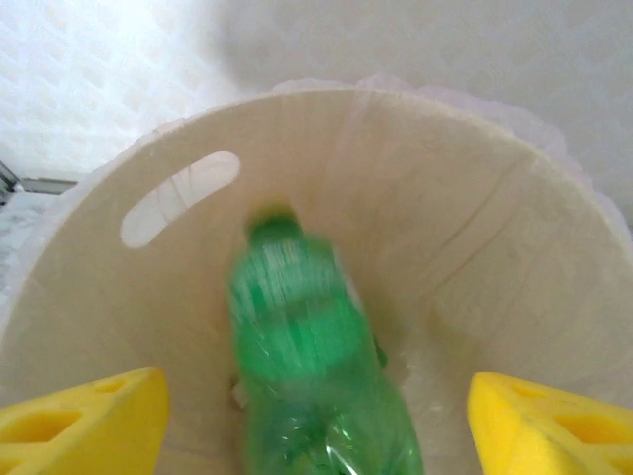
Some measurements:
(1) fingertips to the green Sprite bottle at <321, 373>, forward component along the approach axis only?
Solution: 5.7 cm
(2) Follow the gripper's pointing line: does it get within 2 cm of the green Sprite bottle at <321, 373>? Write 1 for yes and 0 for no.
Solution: 0
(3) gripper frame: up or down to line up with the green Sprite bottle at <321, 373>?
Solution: down
